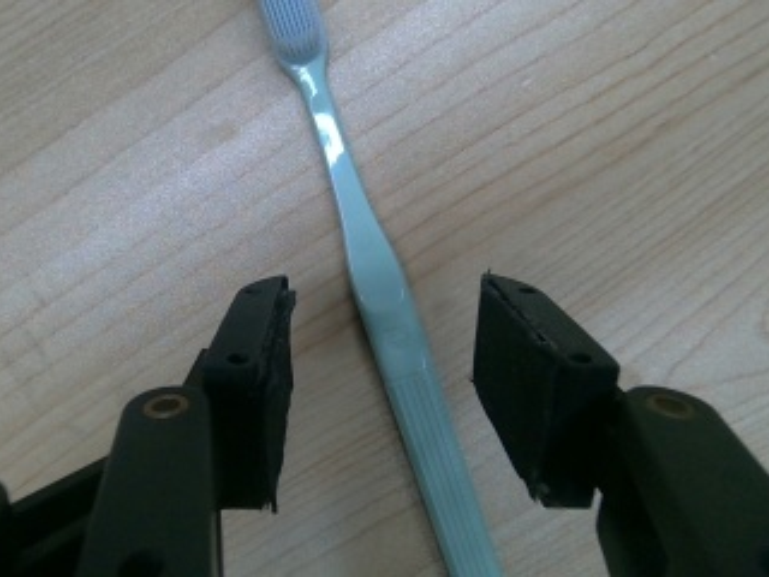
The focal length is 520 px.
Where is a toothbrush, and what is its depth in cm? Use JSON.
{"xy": [440, 498], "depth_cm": 12.9}
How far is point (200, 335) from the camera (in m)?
0.129
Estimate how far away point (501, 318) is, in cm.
8.6
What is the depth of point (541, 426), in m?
0.074
